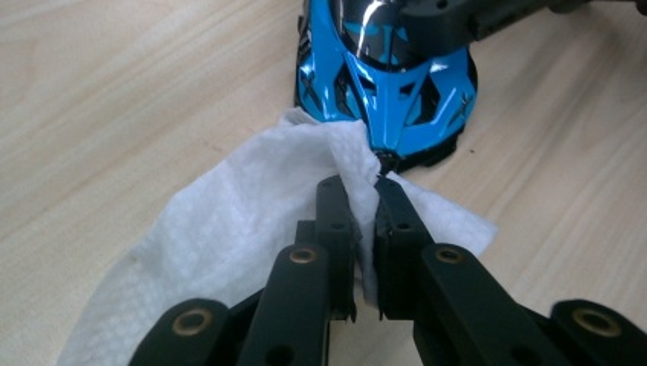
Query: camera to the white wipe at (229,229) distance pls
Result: Roughly 9.1 cm from the viewpoint.
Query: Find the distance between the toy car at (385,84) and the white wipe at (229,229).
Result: Approximately 7.2 cm.
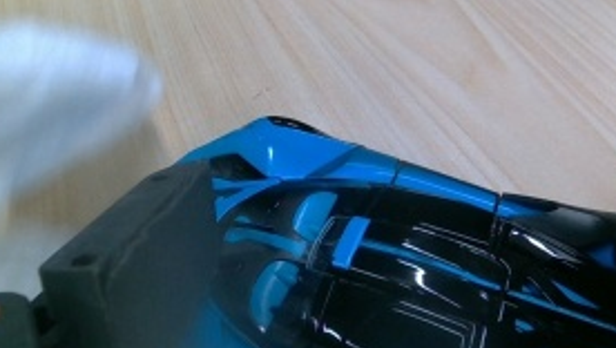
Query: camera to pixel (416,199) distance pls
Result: Roughly 10.2 cm from the viewpoint.
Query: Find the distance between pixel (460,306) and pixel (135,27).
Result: Approximately 17.5 cm.
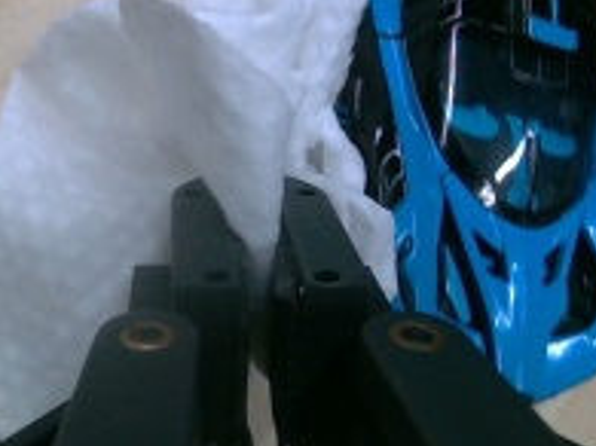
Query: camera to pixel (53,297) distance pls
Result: Roughly 8.8 cm from the viewpoint.
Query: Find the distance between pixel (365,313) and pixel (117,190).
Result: Approximately 3.9 cm.
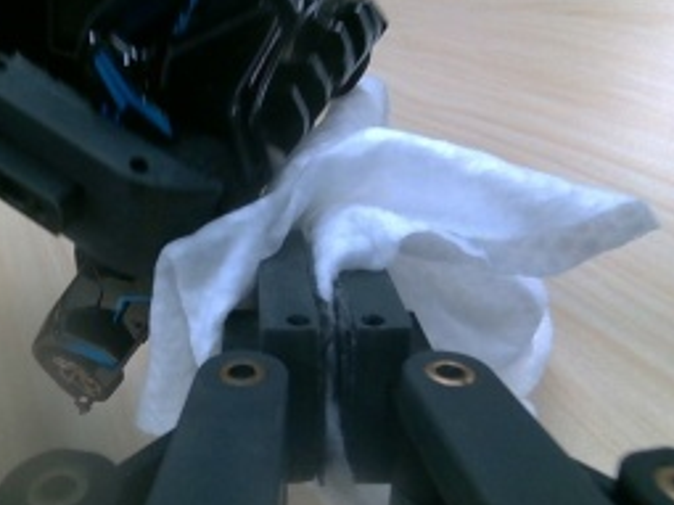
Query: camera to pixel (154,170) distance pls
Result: Roughly 7.8 cm from the viewpoint.
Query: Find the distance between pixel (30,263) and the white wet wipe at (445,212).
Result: Approximately 29.1 cm.
